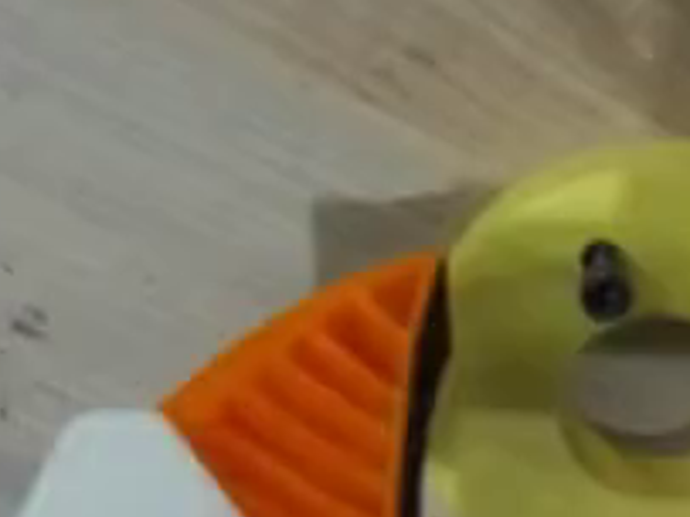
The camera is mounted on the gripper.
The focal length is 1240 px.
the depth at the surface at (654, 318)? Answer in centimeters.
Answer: It's roughly 21.7 centimeters from the lens.
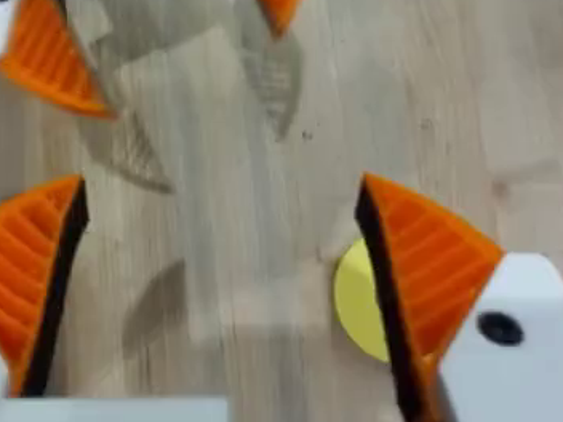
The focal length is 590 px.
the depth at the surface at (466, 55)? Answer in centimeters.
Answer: It's roughly 43.0 centimeters from the lens.
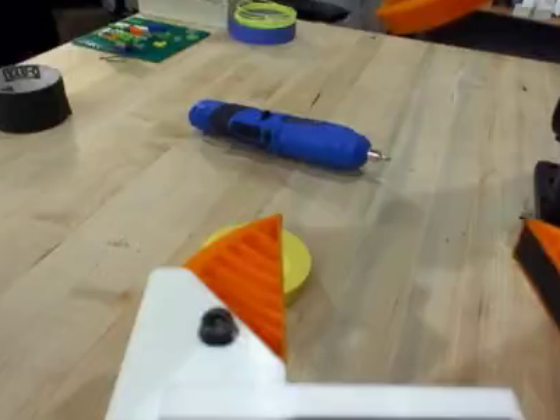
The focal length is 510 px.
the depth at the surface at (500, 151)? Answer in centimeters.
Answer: It's roughly 59.9 centimeters from the lens.
